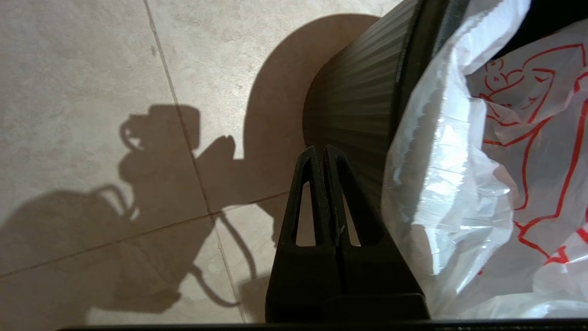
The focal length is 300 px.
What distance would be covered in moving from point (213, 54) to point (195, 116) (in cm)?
7.4

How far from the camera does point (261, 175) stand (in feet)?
1.236

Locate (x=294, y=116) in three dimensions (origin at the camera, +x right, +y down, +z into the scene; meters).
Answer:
(0.000, -0.066, 0.375)

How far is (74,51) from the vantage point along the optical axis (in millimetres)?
306

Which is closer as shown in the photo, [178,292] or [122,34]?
[122,34]

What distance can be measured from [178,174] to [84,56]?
0.155m

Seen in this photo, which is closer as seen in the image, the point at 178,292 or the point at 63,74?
the point at 63,74

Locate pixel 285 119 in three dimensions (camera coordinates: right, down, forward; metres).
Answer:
(-0.011, -0.063, 0.372)

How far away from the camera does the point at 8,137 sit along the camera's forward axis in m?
0.303

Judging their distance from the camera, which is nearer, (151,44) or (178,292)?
(151,44)

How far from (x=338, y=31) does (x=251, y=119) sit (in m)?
0.157

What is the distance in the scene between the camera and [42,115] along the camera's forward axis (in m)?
0.307

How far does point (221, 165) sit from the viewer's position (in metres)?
0.362

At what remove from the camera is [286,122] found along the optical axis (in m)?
0.374

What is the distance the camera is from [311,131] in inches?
13.58

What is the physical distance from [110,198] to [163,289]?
0.425 feet

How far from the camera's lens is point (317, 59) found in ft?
1.216

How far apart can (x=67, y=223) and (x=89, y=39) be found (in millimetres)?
201

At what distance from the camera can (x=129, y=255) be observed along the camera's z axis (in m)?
0.352

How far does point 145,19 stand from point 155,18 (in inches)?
0.43

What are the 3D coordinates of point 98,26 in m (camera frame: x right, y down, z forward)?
(-0.204, -0.149, 0.308)
